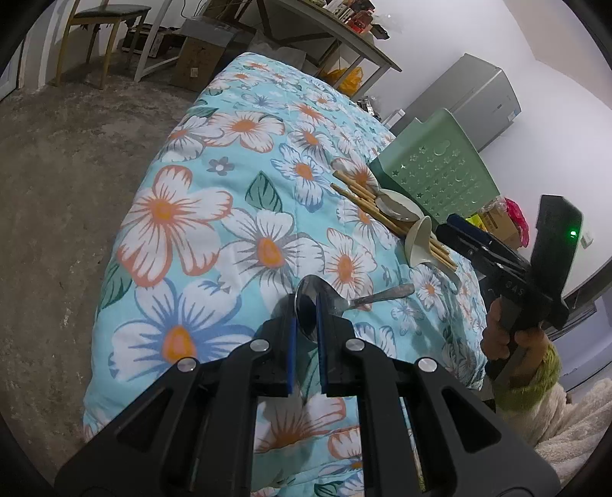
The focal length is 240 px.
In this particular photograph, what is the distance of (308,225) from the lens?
156mm

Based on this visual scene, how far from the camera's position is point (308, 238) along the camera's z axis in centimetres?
14.9

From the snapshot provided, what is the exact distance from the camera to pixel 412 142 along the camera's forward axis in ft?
0.83

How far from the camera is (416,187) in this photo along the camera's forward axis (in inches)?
11.60

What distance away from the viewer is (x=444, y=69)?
1.61 m

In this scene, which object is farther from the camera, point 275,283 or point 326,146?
point 326,146

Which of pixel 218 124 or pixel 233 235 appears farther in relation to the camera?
pixel 218 124

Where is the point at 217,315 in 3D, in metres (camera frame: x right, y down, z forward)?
(-0.039, 0.031, 0.094)

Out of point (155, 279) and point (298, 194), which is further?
point (298, 194)

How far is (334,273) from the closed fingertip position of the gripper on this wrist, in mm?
30

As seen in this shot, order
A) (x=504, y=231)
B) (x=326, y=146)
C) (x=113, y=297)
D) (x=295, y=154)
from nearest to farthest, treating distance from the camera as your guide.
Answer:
1. (x=113, y=297)
2. (x=295, y=154)
3. (x=326, y=146)
4. (x=504, y=231)

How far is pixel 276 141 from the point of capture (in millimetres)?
176

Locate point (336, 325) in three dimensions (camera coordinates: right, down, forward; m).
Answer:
(0.012, 0.033, 0.090)

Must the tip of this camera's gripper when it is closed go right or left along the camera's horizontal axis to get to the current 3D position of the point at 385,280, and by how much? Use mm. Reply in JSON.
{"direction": "right", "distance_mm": 63}

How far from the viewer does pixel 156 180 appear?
112 millimetres

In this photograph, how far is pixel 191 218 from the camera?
108 millimetres

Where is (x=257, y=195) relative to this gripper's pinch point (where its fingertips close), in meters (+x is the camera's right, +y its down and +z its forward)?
(-0.031, -0.064, 0.012)

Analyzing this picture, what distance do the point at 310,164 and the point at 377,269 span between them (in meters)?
0.10

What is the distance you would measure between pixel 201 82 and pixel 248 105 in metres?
1.18

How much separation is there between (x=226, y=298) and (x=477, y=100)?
7.668ft

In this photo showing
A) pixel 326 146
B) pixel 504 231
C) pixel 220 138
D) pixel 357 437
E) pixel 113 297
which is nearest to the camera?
pixel 113 297

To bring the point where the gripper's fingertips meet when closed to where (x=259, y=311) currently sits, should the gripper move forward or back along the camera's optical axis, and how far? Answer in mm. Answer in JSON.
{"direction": "back", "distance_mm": 24}

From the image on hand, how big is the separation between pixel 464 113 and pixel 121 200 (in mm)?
2388

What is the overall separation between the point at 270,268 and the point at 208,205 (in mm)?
48

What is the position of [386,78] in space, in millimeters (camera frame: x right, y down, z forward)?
(784, -1627, 1812)

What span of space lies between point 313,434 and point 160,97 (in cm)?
133.1

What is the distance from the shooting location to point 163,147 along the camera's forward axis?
5.41 inches
